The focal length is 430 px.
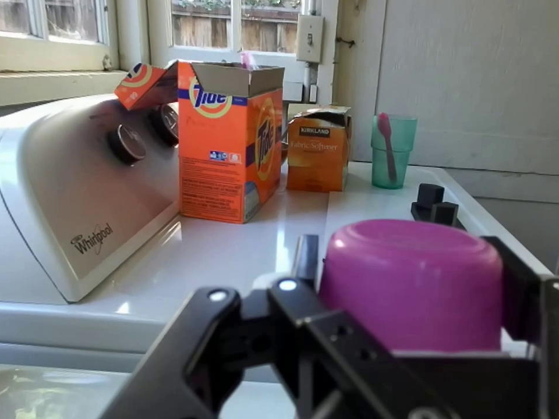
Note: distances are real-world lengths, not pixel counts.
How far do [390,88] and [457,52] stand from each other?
0.20 meters

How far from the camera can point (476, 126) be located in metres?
1.19

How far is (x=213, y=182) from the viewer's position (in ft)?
2.04

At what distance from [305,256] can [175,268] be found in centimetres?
37.6

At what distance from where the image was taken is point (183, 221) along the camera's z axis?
2.072 feet

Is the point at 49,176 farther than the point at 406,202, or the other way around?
the point at 406,202

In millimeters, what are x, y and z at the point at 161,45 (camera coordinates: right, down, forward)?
(-322, -452, 1213)

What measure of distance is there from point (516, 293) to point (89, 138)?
19.94 inches

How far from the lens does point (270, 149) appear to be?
727mm

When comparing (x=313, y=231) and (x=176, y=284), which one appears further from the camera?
(x=313, y=231)

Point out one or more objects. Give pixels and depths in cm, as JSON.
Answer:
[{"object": "open Tide box", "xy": [212, 168], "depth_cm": 61.4}, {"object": "purple cup", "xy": [409, 303], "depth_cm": 11.6}, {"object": "smaller softener box", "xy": [317, 160], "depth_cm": 78.4}]

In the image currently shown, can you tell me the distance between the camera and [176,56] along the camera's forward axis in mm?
1220

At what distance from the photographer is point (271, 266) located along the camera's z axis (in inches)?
19.75

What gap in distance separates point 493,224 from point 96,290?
1.872ft

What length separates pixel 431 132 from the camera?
121.2 centimetres

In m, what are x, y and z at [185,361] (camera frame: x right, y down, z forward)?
(-0.020, 0.032, 0.092)

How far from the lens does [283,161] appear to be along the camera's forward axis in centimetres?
88.7

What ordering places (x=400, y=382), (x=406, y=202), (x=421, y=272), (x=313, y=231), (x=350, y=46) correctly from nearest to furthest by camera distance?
(x=400, y=382) → (x=421, y=272) → (x=313, y=231) → (x=406, y=202) → (x=350, y=46)
